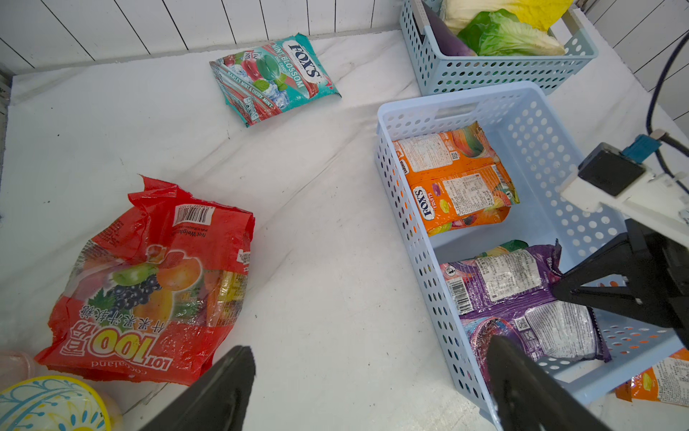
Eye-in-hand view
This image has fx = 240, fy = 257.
red candy bag visible: True.
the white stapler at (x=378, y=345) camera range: No white stapler in view.
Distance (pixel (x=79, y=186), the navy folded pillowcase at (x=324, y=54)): No navy folded pillowcase in view.
farther object (the teal bag | pixel (x=548, y=287)): The teal bag.
pixel (x=178, y=272) z distance from camera: 8.8 inches.
line length pixel (x=317, y=237) to pixel (x=448, y=230): 6.8 inches.
